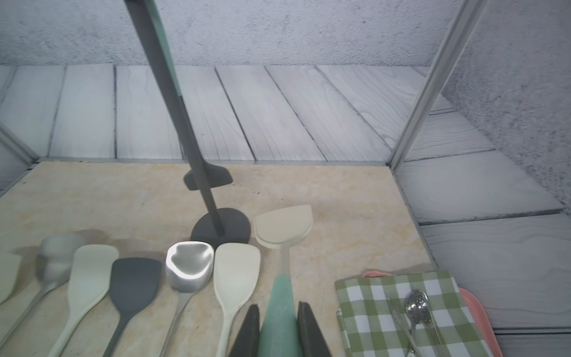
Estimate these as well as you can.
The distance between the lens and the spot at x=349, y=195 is 54.6 centimeters.
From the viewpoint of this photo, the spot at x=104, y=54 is 47.8 centimeters away.
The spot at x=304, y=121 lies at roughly 57.8 centimeters from the camera.
